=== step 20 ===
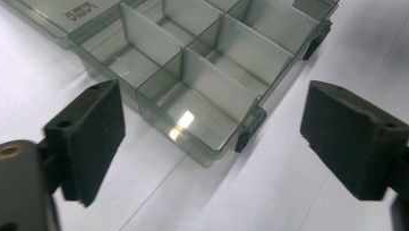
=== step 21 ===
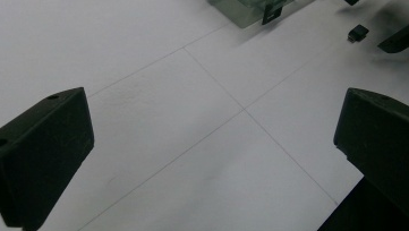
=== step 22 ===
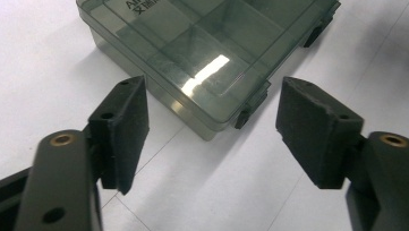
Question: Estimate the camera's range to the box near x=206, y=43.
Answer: 173 mm

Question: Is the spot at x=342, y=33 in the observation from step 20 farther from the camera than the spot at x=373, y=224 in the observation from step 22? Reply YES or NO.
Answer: YES

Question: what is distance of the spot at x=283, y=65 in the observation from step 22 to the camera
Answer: 233 mm

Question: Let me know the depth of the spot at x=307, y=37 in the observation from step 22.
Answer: 228 mm

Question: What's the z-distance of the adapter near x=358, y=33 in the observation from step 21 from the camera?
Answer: 285 mm

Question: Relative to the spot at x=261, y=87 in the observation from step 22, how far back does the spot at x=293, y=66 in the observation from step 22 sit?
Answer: 68 mm

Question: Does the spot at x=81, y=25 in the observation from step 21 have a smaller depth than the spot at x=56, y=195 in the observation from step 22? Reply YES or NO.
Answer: NO

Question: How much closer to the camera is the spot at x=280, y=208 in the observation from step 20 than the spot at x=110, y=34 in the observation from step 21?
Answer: 83 mm

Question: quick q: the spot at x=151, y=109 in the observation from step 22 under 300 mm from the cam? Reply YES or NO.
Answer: YES

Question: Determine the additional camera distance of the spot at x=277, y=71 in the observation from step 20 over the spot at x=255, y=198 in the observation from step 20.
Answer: 26 mm

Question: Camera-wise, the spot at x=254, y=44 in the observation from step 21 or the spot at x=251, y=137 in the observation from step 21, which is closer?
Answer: The spot at x=251, y=137 in the observation from step 21

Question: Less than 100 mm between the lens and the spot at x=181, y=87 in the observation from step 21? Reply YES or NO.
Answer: NO

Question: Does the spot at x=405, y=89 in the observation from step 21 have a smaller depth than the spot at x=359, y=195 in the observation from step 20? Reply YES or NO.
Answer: NO

